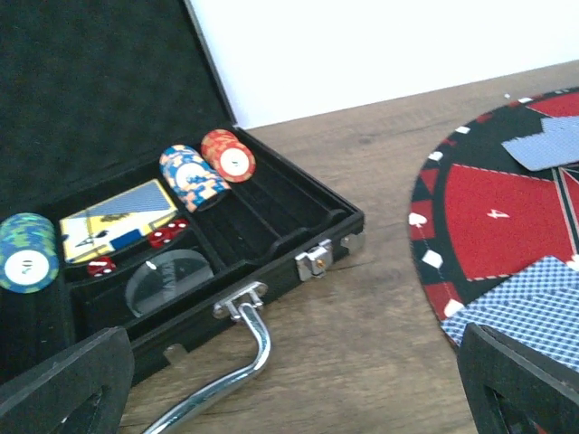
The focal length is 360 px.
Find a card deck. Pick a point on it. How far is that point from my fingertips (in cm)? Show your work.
Where the fingertips would meet: pixel (295, 349), depth ≈ 9.5 cm
Card deck: pixel (118, 221), depth ≈ 29.6 cm
Forward = object depth − fingertip depth = 29.6 − 9.5 = 20.1 cm
Right of the fingertips ≈ -14.8 cm
Down from the fingertips ≈ -3.3 cm
Straight-line distance = √(forward² + right² + down²) = √(20.1² + (-14.8)² + (-3.3)²) = 25.2 cm
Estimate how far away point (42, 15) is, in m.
0.293
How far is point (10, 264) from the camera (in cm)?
26.5
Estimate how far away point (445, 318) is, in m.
0.206
